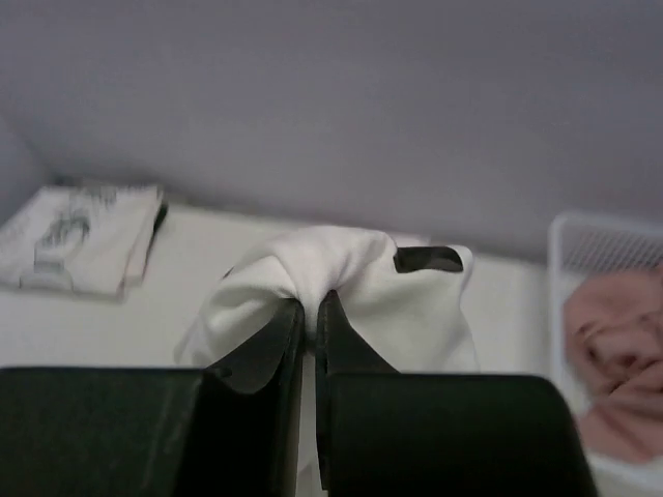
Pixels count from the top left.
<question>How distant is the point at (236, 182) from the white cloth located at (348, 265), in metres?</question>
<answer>Roughly 0.590 m.</answer>
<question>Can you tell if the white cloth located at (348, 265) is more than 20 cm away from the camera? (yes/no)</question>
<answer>No.</answer>
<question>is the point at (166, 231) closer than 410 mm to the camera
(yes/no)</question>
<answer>No.</answer>
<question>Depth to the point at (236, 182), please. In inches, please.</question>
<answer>Roughly 27.8 in.</answer>
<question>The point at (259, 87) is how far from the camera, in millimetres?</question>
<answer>Roughly 539 mm.</answer>
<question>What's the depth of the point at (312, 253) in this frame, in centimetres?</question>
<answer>Roughly 15.0 cm.</answer>
